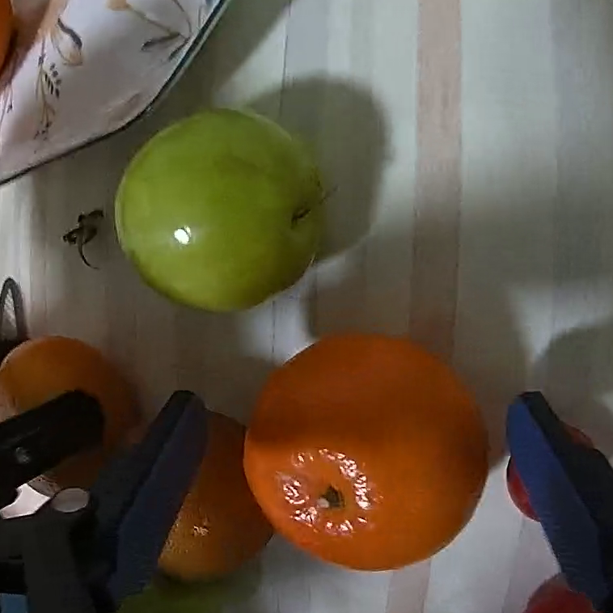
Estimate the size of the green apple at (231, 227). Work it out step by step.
Real size ≈ 4.9 cm
Edge pixels: (173, 124), (270, 296)
Size in the image = √((270 − 173)² + (296 − 124)²) = 197 px
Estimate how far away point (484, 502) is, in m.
0.14
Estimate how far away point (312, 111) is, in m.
0.15
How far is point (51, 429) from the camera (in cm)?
12.0
